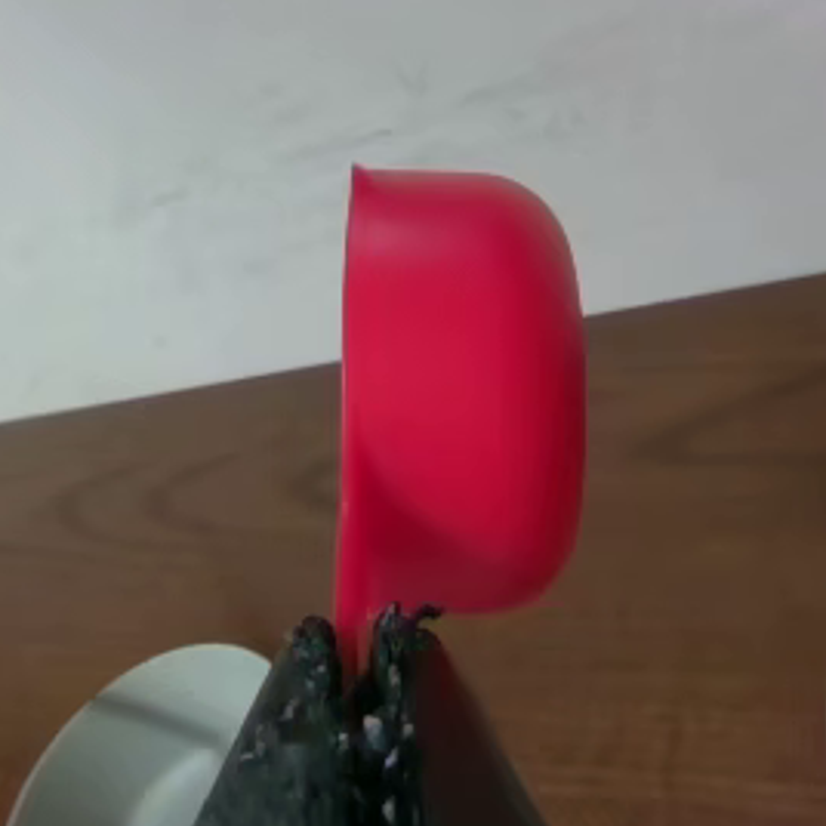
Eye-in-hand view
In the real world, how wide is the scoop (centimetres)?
2.5 centimetres.
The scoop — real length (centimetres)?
4.8 centimetres.
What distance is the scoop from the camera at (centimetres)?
10.2 centimetres.
